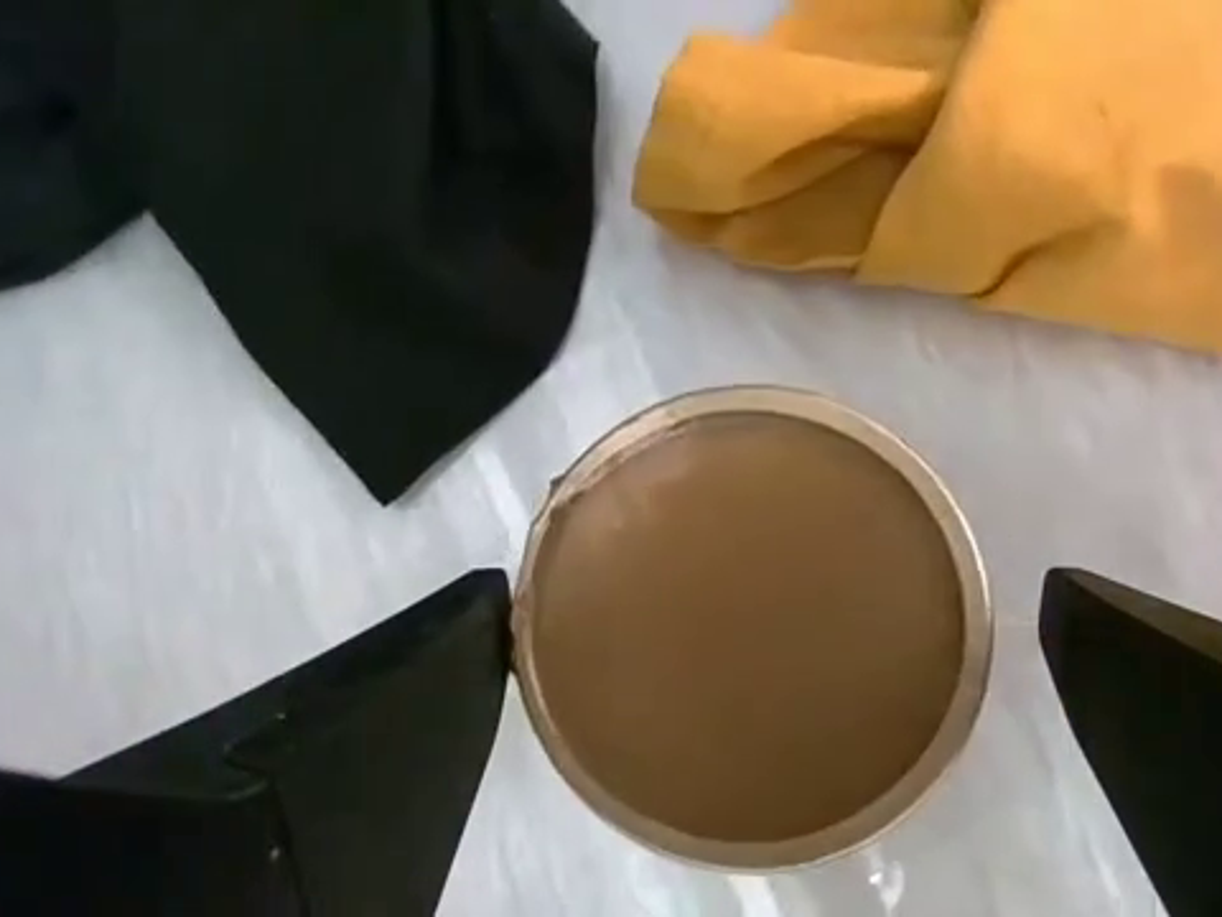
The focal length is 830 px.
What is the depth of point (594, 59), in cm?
21.9
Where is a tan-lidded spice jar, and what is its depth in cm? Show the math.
Location: (752, 625)
Endpoints: (512, 629), (991, 629)
Span in pixels = 991 − 512 = 479 px
Real span ≈ 5.9 cm
Distance from the camera = focal length × real span ÷ span in pixels = 830 × 5.9 ÷ 479 = 10.2 cm
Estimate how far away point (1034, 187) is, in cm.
17.5
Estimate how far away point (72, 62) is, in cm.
20.7
